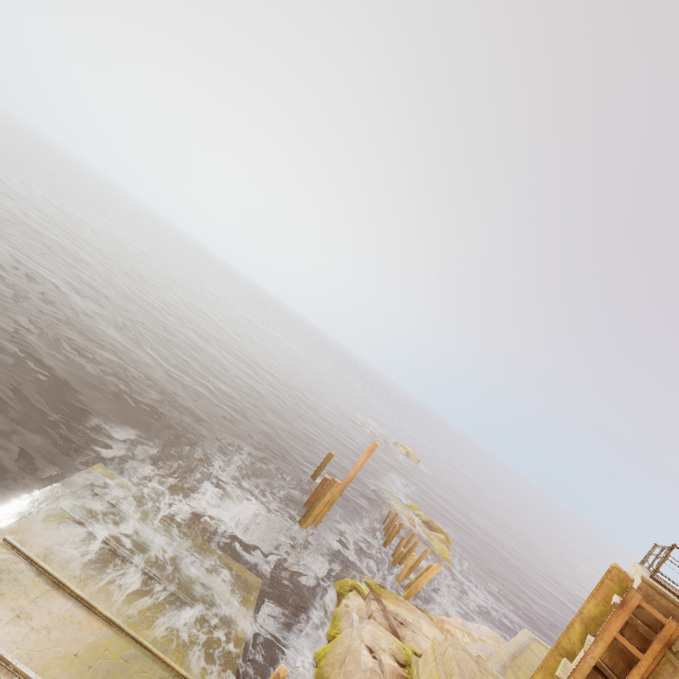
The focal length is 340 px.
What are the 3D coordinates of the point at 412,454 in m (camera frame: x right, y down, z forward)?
(11.17, 17.69, 52.19)

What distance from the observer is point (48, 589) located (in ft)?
24.9

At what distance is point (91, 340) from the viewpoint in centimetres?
2164

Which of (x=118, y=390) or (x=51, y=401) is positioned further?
(x=118, y=390)

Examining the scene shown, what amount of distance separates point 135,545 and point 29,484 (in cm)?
396

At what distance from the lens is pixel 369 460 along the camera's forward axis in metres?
38.7

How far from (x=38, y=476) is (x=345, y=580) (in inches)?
461

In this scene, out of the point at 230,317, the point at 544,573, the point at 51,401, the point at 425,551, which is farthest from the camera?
the point at 230,317

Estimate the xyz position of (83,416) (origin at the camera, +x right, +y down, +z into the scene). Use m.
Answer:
(-11.17, 3.35, 14.80)

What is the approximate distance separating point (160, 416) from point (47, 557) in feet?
36.4

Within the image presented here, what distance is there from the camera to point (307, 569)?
15.3m

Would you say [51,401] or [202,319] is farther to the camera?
[202,319]

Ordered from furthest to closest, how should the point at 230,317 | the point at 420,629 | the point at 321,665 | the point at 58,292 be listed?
the point at 230,317 > the point at 58,292 > the point at 420,629 > the point at 321,665

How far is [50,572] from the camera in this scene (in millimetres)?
7824

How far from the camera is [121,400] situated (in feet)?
58.2

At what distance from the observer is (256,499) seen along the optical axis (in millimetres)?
16875

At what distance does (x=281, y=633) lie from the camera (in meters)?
11.5

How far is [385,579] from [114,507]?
14.8 m

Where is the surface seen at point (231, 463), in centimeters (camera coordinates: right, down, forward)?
(-610, 700, 1922)

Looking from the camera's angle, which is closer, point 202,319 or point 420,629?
point 420,629

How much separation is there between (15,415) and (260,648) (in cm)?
1185

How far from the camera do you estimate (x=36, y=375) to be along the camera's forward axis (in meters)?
15.3

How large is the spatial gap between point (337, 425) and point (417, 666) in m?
33.7
